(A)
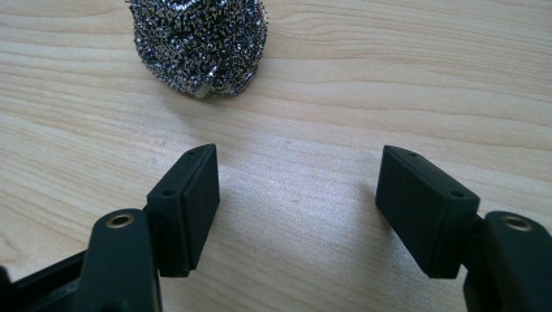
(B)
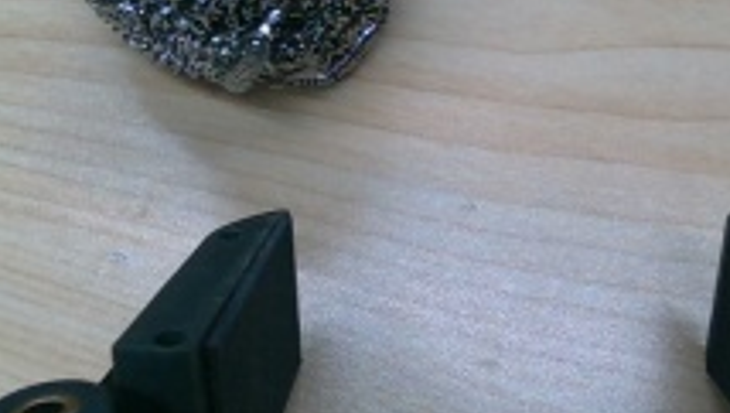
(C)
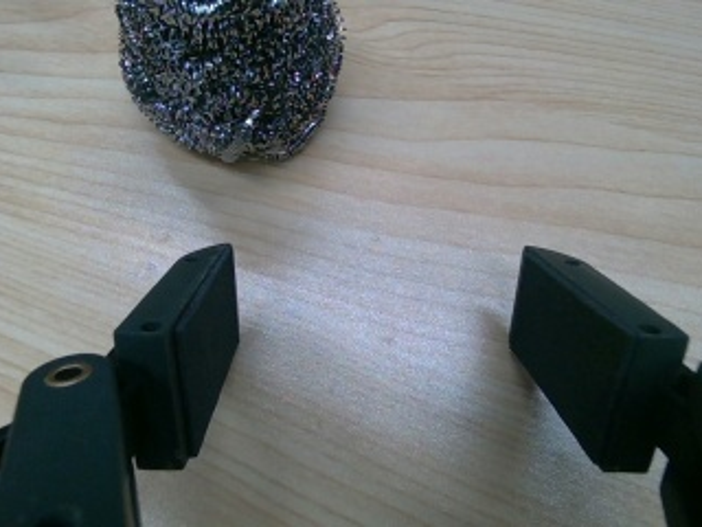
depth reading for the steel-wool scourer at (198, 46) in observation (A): 102 millimetres.
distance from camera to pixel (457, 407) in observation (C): 103 millimetres.
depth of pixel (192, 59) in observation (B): 123 millimetres.
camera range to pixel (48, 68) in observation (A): 141 millimetres.
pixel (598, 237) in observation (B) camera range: 116 millimetres.
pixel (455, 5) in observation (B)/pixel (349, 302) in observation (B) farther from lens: Pixel (455, 5) in observation (B).
